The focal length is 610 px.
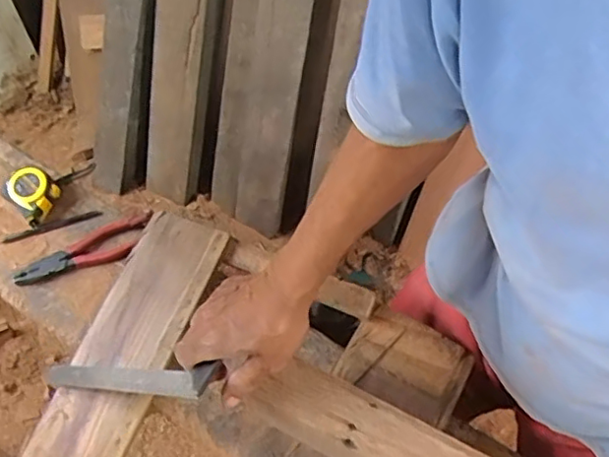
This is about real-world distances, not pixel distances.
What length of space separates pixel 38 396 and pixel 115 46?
69.5cm

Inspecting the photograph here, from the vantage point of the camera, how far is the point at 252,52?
1206mm

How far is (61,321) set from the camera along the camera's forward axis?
0.731 meters

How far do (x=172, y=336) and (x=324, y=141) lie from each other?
598 millimetres

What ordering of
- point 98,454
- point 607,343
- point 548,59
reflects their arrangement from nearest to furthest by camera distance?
1. point 548,59
2. point 607,343
3. point 98,454

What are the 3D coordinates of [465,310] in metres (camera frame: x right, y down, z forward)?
(0.165, 0.084, 0.632)

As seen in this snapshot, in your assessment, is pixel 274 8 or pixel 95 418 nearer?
pixel 95 418

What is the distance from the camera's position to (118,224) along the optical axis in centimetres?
78.3

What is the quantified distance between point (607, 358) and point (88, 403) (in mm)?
539

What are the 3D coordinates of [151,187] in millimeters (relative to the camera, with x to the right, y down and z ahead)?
(-362, -96, 1412)

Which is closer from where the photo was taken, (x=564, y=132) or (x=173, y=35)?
(x=564, y=132)

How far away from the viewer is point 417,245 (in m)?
1.378

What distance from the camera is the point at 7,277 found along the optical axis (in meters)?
0.753

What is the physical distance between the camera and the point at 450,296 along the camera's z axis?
0.642 m

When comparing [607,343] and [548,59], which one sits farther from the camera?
[607,343]

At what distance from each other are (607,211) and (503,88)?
0.260 ft

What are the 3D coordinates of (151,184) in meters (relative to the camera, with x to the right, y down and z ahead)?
(-0.361, -0.103, 1.410)

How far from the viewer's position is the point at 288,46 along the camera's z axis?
1126 millimetres

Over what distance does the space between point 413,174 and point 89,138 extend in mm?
1237

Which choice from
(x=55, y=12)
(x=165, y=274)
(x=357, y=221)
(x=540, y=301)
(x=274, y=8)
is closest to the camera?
(x=540, y=301)

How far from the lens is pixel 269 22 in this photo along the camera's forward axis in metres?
1.139

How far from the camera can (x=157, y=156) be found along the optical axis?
1.386 m

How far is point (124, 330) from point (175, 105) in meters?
0.708
